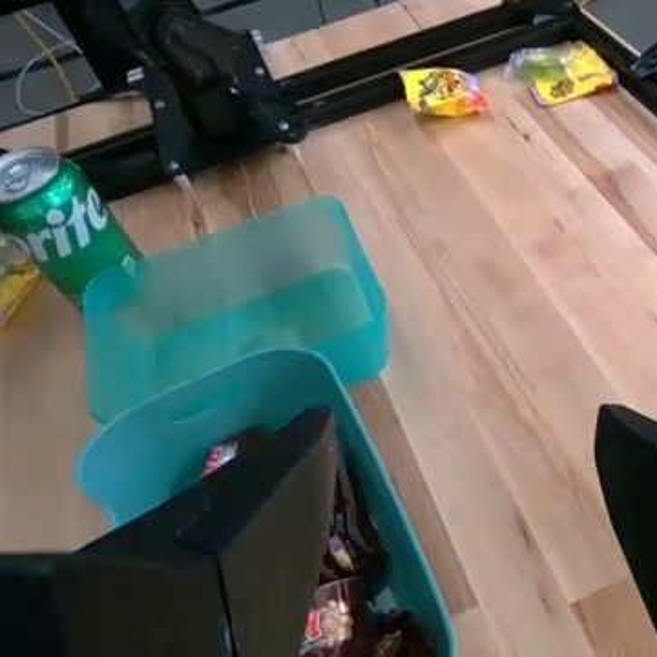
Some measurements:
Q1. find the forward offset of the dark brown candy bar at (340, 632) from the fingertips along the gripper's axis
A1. 0.110 m

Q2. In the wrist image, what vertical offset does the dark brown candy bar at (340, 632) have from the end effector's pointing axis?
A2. Down 0.171 m

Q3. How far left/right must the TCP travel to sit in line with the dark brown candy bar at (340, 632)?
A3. Left 0.047 m

